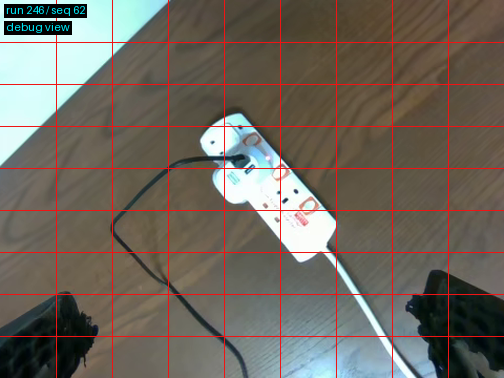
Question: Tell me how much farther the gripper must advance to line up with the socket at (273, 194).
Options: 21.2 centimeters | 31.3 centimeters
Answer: 31.3 centimeters

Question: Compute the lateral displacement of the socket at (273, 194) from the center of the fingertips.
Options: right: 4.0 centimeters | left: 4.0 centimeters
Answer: right: 4.0 centimeters

